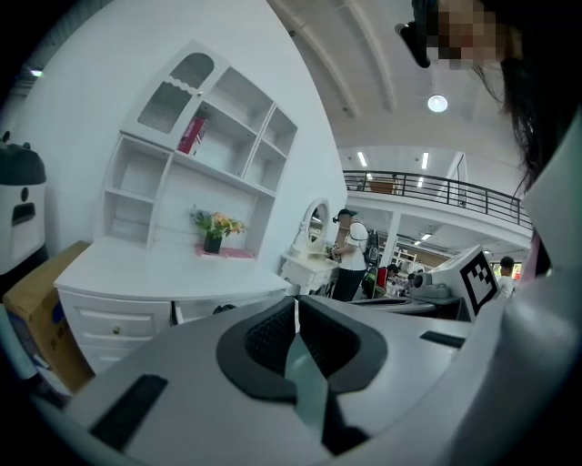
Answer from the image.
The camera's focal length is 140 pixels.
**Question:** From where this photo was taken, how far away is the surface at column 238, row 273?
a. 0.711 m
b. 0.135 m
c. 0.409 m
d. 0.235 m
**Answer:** a.

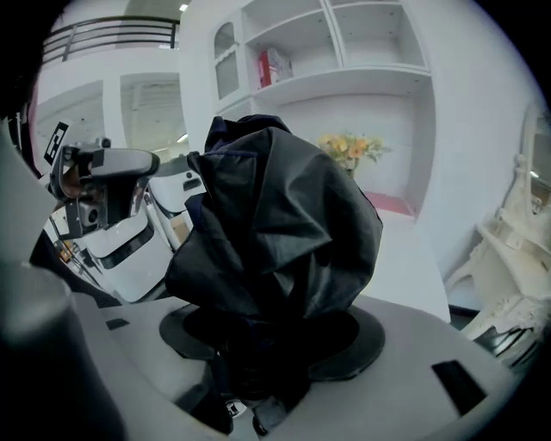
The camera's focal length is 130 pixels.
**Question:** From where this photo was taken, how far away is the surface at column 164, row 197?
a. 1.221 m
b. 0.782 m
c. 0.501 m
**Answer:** b.

